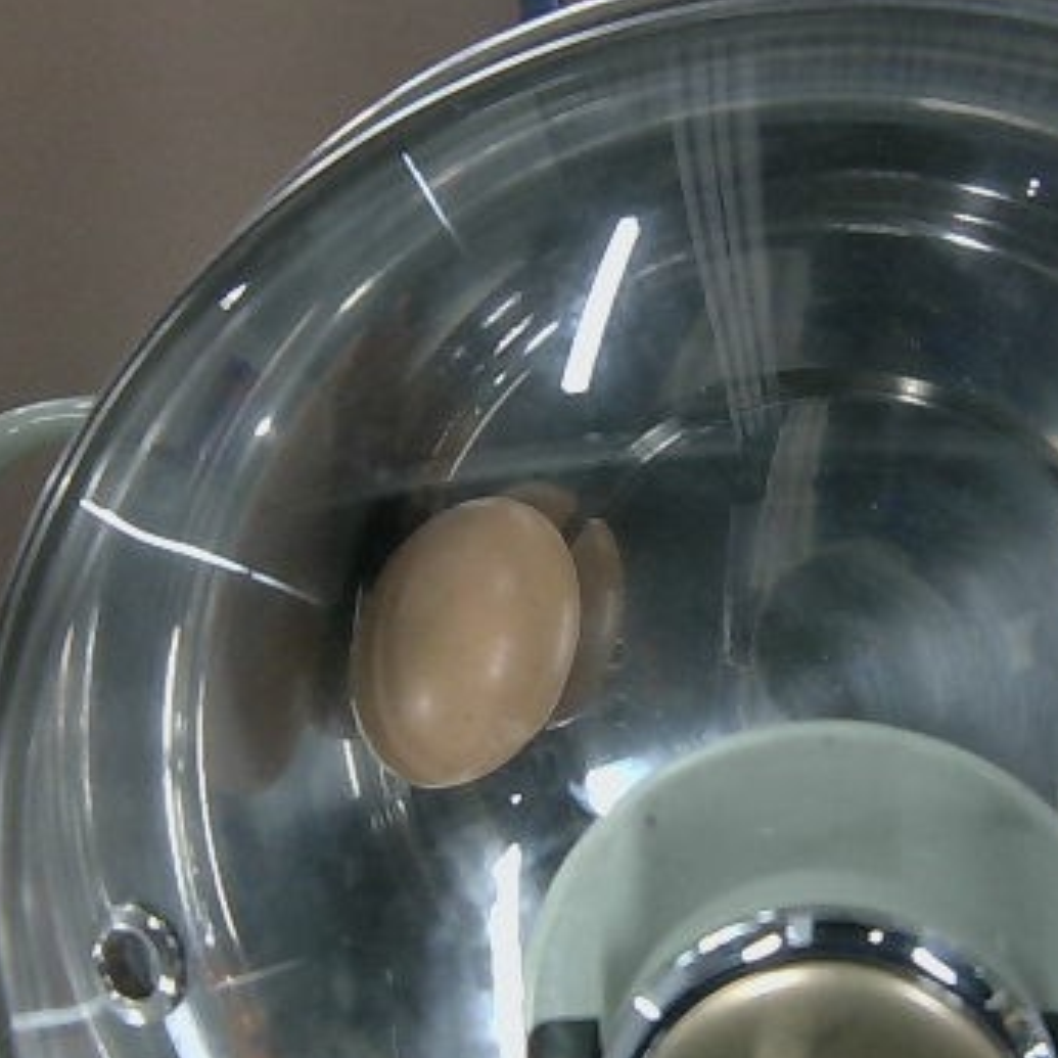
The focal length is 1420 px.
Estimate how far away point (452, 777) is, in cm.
26.6
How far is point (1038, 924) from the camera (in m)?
0.161
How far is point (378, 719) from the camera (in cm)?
26.3
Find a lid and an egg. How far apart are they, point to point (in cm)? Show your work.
Lid: pixel (1022, 391), depth ≈ 27.2 cm
Egg: pixel (470, 614), depth ≈ 26.5 cm
Offset across the image ≈ 11.3 cm
Depth offset = 27.2 - 26.5 = 0.7 cm
Straight-line distance = sqrt(offset across the image^2 + depth offset^2) = sqrt(11.3^2 + 0.7^2) = 11.3 cm
